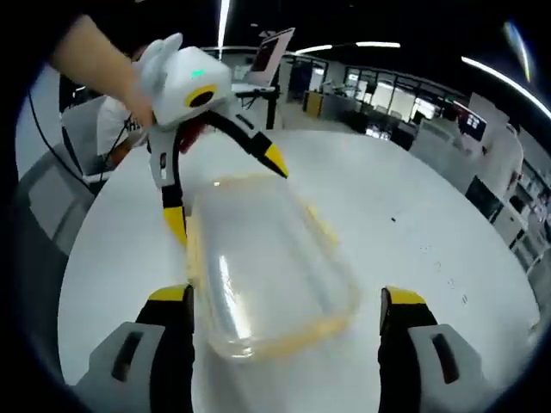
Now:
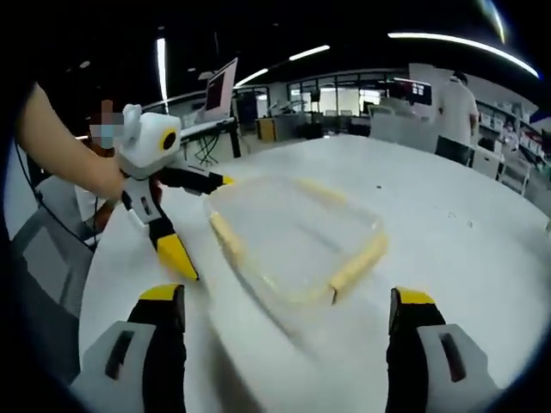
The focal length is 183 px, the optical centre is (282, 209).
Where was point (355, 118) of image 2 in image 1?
[403, 123]
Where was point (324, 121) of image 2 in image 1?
[372, 115]
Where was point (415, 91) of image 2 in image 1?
[469, 122]
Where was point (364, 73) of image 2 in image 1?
[426, 83]
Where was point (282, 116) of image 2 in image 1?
[333, 96]
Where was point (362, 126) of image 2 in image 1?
[407, 133]
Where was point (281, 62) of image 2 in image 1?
[348, 43]
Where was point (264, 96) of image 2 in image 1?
[321, 71]
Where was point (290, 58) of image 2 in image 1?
[357, 44]
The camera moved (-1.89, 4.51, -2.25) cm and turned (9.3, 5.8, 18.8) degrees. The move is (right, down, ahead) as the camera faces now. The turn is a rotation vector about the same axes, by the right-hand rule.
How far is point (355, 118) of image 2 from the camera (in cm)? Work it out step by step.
In image 1: (403, 123)
Lens distortion: too large to triangulate
Estimated depth ~ 382.2 cm
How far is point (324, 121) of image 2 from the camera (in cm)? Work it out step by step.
In image 1: (372, 115)
Lens distortion: too large to triangulate
Estimated depth ~ 435.5 cm
